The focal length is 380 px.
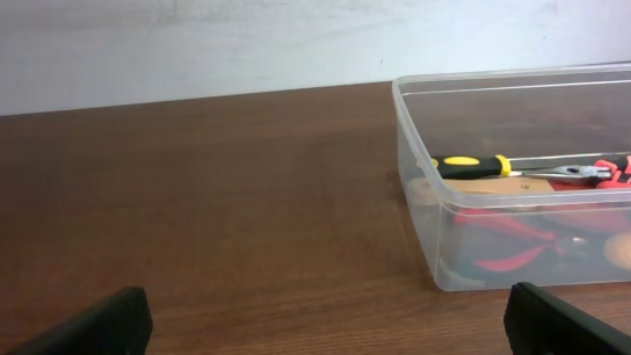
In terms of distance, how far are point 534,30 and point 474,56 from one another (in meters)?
0.097

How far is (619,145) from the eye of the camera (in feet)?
1.269

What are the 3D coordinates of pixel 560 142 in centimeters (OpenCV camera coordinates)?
(26.1, -3.8, 38.6)

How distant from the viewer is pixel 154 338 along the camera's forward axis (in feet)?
0.868

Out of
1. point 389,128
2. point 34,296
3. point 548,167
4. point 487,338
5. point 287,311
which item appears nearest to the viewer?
point 487,338

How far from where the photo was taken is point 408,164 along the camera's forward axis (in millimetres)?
298

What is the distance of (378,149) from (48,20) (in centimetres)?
48.2

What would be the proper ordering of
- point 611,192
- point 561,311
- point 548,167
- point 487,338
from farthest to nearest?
point 548,167
point 487,338
point 611,192
point 561,311

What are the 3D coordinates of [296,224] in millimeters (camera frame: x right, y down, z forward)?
(-17, 43, 348)

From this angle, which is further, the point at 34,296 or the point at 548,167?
the point at 548,167

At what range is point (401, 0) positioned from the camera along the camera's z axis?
0.534m

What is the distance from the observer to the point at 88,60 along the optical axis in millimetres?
556

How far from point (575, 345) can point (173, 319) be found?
0.872 feet

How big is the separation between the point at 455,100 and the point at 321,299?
0.227 meters

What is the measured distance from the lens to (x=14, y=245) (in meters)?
0.352

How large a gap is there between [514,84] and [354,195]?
7.47 inches

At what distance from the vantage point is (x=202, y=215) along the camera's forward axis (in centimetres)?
36.8

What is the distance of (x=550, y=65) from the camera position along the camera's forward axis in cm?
60.7

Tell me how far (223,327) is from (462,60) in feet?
1.743

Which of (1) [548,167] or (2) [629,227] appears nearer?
(2) [629,227]

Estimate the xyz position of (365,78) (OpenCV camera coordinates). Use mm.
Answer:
(81, -159, 599)

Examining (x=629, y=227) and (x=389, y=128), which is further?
(x=389, y=128)

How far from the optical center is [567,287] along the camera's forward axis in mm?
270
